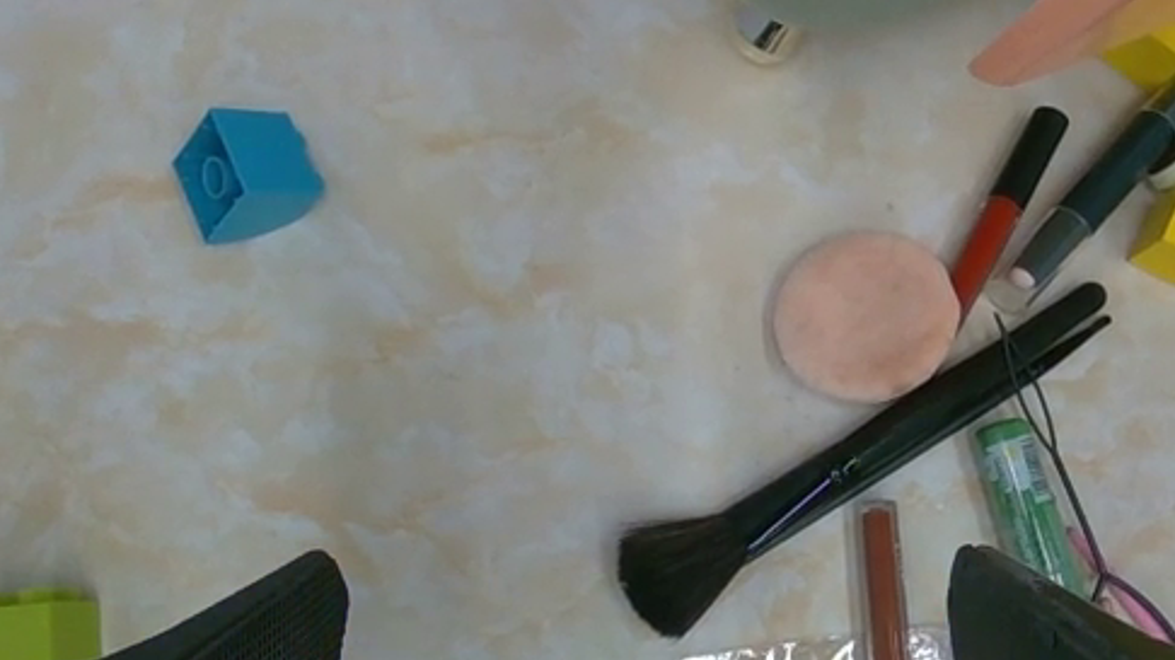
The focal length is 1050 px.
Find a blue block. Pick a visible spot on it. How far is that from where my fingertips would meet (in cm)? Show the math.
Where the fingertips would meet: pixel (645, 574), depth ≈ 14.9 cm
Blue block: pixel (240, 165), depth ≈ 32.3 cm
Forward = object depth - fingertip depth = 32.3 - 14.9 = 17.4 cm
Right of the fingertips ≈ -12.6 cm
Down from the fingertips ≈ -10.4 cm
Total distance = √(forward² + right² + down²) = √(17.4² + (-12.6)² + (-10.4)²) = 23.9 cm
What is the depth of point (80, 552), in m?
0.335
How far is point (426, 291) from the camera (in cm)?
35.2
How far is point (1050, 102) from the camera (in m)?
0.371
